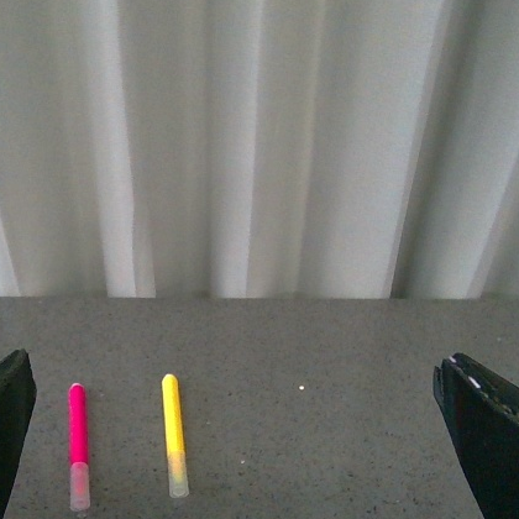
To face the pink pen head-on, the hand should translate 4.4 inches to the left and 11.4 inches down.
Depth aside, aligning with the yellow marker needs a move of 0.8 inches to the left and 11.4 inches down.
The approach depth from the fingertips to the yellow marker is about 9.0 inches.
